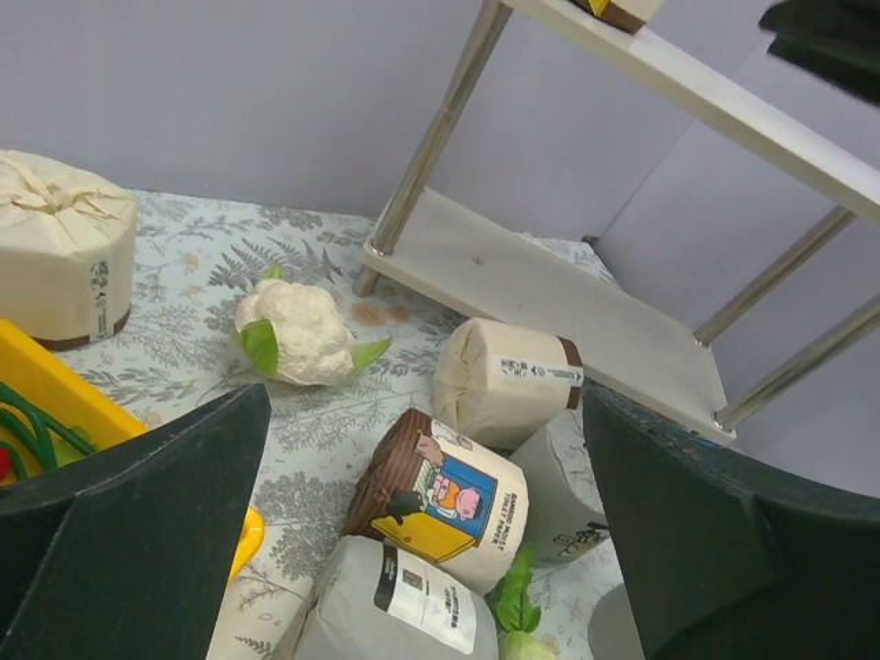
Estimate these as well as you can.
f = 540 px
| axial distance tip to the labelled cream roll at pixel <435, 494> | 71 mm |
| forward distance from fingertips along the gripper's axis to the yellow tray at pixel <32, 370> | 128 mm |
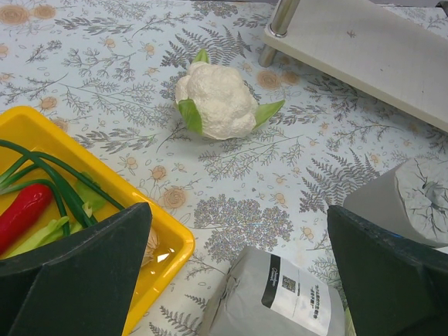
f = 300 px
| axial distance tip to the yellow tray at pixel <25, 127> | 164 mm |
